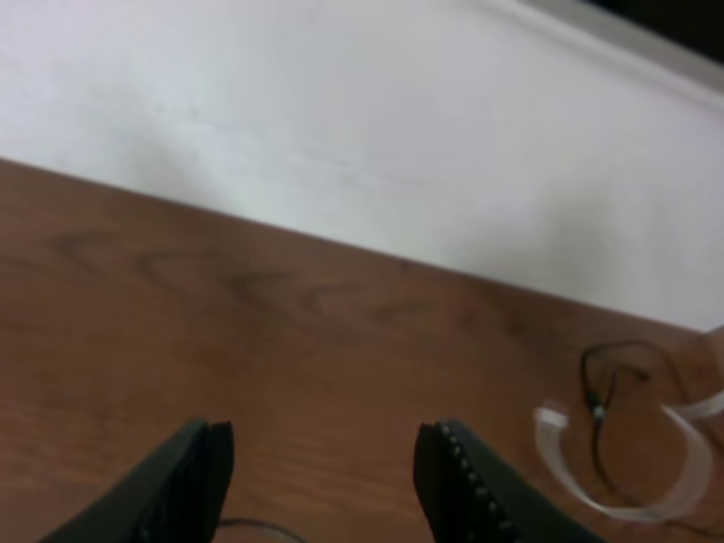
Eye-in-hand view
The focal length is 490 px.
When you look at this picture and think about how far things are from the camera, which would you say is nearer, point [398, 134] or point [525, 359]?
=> point [398, 134]
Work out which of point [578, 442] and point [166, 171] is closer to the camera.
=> point [166, 171]
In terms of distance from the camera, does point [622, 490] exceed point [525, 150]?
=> yes
